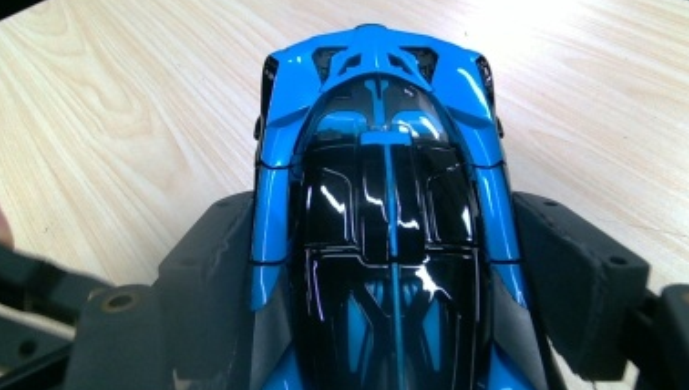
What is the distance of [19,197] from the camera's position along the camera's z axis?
24.5cm

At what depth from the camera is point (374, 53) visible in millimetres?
95

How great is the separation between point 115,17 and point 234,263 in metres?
0.361

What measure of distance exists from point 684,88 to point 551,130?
0.287 feet

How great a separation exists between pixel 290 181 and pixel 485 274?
0.144ft

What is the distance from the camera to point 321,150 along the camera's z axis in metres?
0.085

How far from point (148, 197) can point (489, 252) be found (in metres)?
0.212

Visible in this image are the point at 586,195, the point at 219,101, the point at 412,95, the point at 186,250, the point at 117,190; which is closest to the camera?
the point at 186,250

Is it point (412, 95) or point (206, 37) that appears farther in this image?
point (206, 37)

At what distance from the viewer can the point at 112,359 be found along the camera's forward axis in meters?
0.050

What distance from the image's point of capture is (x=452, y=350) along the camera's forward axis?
0.073m

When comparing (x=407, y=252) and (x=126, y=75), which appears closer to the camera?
(x=407, y=252)

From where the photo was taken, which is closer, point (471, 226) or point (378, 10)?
point (471, 226)

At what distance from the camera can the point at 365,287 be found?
7.4cm

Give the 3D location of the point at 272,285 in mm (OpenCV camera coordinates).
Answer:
(-14, 18, 78)

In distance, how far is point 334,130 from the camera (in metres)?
0.087

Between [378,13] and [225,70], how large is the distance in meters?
0.124

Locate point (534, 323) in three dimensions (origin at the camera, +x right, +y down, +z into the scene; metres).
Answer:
(0.037, 0.025, 0.076)

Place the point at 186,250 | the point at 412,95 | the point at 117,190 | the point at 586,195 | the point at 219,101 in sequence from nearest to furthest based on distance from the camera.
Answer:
the point at 186,250 → the point at 412,95 → the point at 586,195 → the point at 117,190 → the point at 219,101

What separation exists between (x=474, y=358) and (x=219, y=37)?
0.308 m

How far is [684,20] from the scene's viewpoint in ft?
0.873

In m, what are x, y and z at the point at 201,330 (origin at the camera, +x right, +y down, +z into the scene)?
(-0.023, 0.022, 0.064)

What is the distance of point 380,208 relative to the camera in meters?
0.078
